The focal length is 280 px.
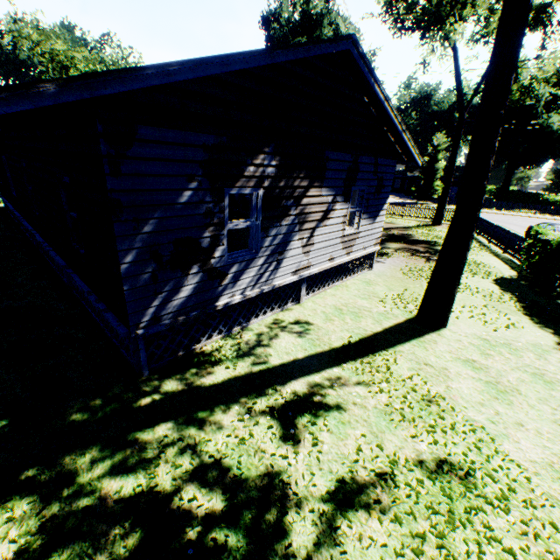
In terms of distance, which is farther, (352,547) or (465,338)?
(465,338)

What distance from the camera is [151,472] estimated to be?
3.87 m

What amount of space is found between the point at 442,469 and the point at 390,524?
1.27 metres

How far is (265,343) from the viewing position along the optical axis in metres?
6.89

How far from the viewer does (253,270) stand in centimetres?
691

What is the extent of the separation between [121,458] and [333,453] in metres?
3.16

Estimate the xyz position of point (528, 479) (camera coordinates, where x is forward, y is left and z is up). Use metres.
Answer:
(4.16, -3.69, -2.96)

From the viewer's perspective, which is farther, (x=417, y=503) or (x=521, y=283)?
(x=521, y=283)

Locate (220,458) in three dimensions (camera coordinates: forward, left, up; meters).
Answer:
(4.12, 0.88, -2.63)

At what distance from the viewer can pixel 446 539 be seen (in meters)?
3.43

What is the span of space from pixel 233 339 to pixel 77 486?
381cm

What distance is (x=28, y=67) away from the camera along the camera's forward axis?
7862 cm

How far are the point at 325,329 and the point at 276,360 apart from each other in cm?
193

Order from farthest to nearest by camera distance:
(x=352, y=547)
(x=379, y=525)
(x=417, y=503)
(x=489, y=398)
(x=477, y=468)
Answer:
1. (x=489, y=398)
2. (x=477, y=468)
3. (x=417, y=503)
4. (x=379, y=525)
5. (x=352, y=547)

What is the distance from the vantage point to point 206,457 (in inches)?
164

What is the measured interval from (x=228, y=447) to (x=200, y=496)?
0.74m

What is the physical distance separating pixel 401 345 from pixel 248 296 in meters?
4.11

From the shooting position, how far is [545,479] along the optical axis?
4223 millimetres

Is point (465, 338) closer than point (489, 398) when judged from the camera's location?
No

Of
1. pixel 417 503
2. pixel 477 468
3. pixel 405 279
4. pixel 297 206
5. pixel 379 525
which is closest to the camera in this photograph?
pixel 379 525

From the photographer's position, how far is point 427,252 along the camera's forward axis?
1583 centimetres

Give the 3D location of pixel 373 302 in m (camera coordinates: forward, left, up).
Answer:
(9.42, -3.14, -0.75)

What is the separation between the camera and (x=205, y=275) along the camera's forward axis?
5887 mm
